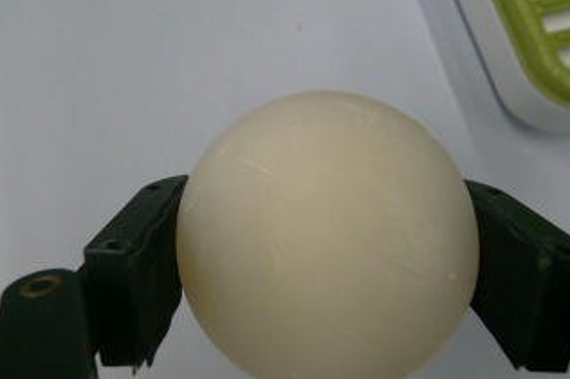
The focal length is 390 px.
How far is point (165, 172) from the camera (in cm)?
16.6
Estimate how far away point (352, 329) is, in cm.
6.3
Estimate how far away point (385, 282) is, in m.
0.062
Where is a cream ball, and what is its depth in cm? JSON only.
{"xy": [329, 237], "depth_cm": 6.3}
